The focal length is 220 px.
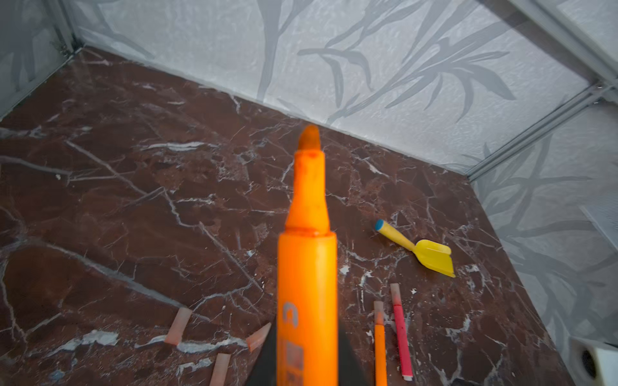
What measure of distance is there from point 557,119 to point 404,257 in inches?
25.03

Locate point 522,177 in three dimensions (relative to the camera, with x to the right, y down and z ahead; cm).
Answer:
(69.1, -4.3, 69.9)

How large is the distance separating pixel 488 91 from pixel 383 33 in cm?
35.5

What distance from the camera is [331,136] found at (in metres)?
0.60

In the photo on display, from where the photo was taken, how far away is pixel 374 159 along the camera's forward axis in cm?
62.2

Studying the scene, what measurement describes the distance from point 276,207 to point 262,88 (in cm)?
32.1

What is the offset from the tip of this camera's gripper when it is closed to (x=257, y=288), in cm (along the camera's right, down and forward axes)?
(-7.6, 8.6, 23.3)

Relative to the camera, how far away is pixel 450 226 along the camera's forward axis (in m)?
0.60

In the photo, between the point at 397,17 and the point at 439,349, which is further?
the point at 397,17

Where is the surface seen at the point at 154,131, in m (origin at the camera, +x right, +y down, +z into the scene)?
(-0.280, -0.103, 0.396)

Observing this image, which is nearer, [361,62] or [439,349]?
[439,349]

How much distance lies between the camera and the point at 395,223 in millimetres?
517

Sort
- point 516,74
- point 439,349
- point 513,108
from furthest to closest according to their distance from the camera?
point 513,108
point 516,74
point 439,349

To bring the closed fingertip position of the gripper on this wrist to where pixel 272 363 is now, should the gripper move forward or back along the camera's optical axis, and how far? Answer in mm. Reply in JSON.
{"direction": "back", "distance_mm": 30}

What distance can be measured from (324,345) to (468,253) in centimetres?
67.5

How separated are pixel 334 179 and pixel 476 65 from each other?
0.45 metres

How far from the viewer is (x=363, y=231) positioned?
467 mm

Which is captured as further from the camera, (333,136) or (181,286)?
(333,136)

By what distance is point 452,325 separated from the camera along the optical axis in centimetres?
43.3

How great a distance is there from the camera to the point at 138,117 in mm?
398

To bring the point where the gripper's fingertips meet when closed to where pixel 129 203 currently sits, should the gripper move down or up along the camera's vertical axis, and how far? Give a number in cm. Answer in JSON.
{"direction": "up", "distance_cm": 3.5}

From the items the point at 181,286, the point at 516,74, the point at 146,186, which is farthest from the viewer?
the point at 516,74

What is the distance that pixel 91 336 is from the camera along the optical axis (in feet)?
0.78

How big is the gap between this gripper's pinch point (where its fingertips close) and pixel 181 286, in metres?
0.27

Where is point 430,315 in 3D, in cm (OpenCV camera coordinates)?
(23.9, 22.5, 42.3)

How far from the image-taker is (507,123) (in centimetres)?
67.7

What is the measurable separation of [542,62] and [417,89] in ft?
0.97
